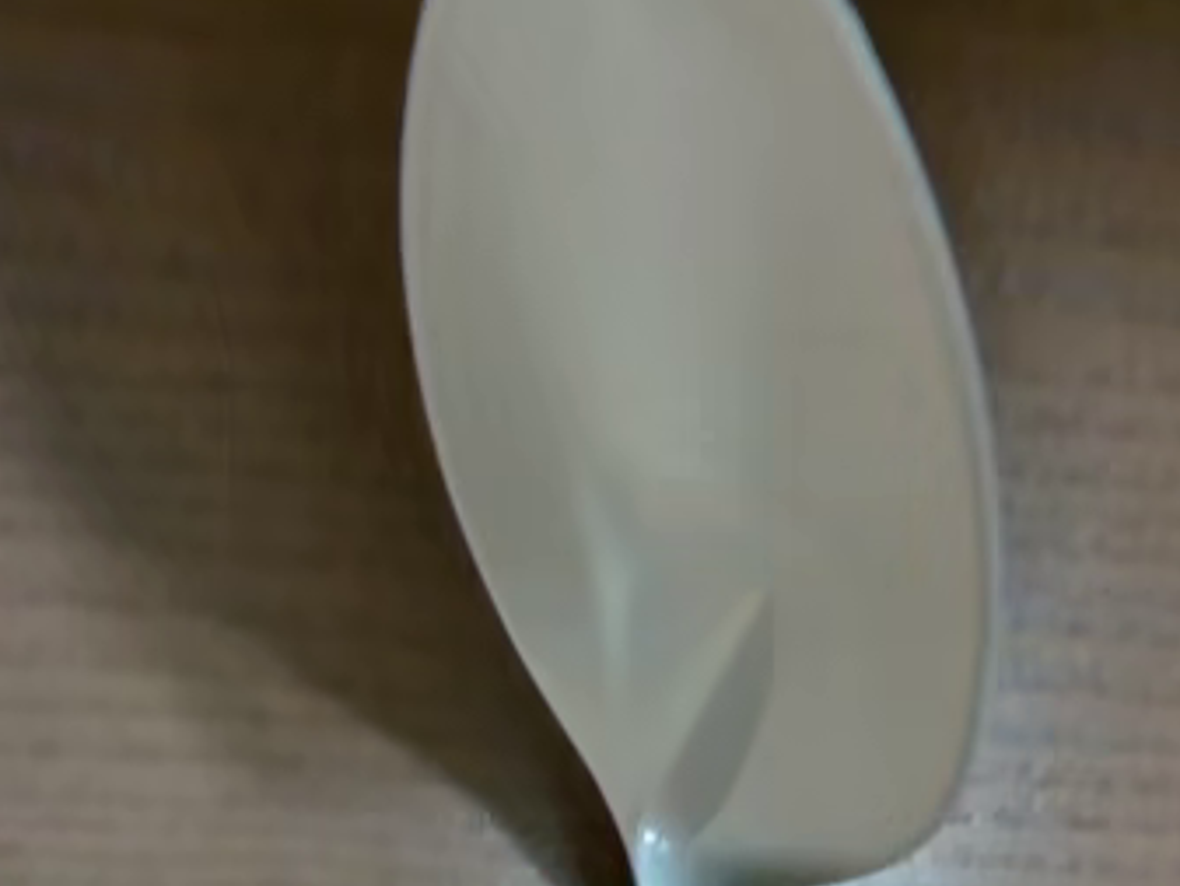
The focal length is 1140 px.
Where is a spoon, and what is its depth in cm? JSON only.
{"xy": [698, 358], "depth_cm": 6.4}
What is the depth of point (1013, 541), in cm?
7.9
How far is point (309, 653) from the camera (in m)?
0.082
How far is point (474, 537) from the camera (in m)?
0.074
